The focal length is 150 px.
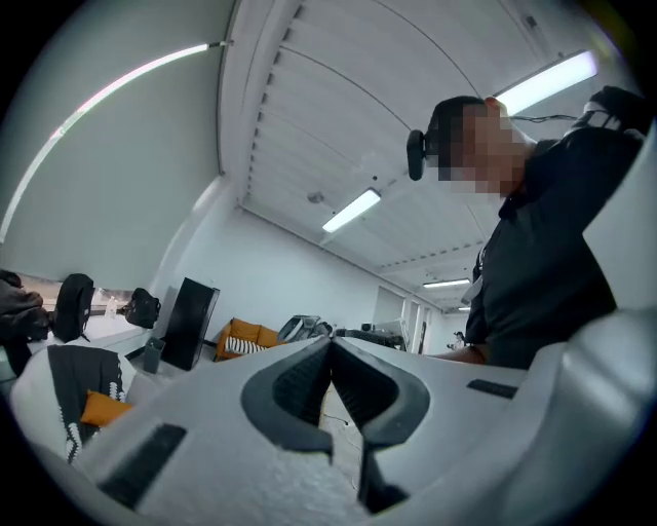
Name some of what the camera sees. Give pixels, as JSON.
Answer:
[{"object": "cushion", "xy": [100, 408]}]

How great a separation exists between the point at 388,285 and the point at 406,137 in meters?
3.765

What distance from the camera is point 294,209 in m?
2.823

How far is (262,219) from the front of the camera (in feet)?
10.028

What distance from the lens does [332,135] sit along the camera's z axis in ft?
4.565

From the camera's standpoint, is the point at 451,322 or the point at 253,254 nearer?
the point at 253,254

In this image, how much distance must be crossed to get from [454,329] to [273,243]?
21.309 ft

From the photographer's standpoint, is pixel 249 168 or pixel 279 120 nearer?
pixel 279 120

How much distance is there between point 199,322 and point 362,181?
8.658 feet

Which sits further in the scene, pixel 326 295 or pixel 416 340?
pixel 416 340

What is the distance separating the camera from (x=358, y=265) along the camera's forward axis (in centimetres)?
376.9

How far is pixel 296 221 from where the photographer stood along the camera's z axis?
3178 mm

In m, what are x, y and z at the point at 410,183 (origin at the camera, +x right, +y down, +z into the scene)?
(0.945, -0.899, 1.553)

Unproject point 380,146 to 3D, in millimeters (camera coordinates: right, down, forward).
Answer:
(550, -1214, 1367)

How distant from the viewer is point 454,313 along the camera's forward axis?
463.0cm

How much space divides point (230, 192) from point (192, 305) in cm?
181.5

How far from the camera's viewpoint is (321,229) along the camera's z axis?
3.207 m

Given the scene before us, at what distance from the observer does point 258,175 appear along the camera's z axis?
2211mm
